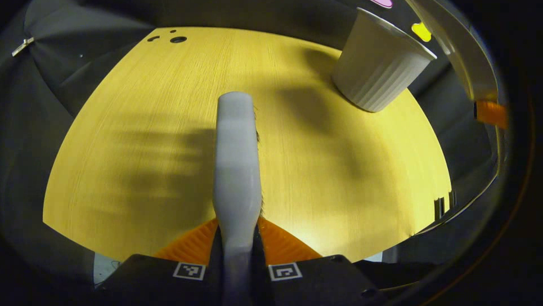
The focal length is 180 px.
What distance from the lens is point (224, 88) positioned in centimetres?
33.4

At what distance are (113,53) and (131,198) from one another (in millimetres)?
642

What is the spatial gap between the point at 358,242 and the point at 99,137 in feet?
1.676

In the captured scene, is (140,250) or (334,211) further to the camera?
(334,211)

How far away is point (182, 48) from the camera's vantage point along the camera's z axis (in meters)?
0.379

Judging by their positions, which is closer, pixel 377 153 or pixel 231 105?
pixel 231 105

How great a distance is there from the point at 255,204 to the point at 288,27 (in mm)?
629

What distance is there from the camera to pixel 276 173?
277 mm

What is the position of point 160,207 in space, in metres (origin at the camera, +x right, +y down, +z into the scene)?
(-0.150, 0.091, 0.206)

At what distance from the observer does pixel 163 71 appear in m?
0.321

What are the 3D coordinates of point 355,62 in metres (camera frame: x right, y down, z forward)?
(0.205, -0.224, 0.333)

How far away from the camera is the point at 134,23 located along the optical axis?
1.078 ft

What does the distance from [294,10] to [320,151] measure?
488mm

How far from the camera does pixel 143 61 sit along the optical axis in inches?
12.85

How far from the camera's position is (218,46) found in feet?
1.346

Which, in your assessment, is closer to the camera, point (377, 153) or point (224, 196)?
point (224, 196)

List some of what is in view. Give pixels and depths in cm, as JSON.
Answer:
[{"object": "yellow wood-grain desktop", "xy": [149, 156], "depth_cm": 23.5}, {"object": "small broom", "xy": [236, 156], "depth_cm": 13.0}]

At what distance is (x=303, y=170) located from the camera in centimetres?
29.1
